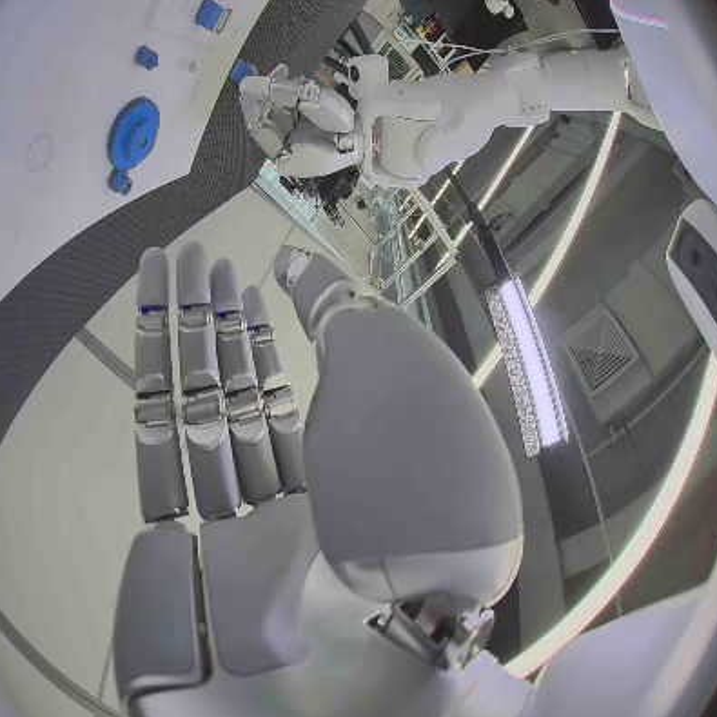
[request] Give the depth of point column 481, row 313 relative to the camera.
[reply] about 214.8 cm
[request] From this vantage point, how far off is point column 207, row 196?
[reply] about 41.0 cm
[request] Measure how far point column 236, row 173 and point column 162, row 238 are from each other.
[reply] about 26.9 cm
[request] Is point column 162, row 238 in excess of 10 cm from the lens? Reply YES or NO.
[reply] YES
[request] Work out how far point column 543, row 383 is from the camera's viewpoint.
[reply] about 48.8 cm
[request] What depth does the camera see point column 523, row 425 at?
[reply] about 48.7 cm
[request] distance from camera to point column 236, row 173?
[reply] about 48.7 cm
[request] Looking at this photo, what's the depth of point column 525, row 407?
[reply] about 50.0 cm
